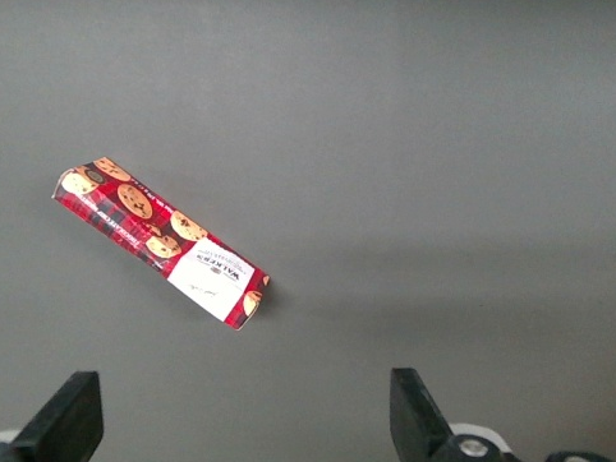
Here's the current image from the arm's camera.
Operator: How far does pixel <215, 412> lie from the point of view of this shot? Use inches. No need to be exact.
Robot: about 24 in
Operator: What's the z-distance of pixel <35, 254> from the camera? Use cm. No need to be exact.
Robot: about 54 cm
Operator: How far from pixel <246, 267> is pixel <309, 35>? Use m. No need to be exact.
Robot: about 0.25 m
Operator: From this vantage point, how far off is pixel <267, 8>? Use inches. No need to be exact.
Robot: about 20 in
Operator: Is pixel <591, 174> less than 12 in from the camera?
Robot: no
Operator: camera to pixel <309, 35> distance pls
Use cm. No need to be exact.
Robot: about 51 cm
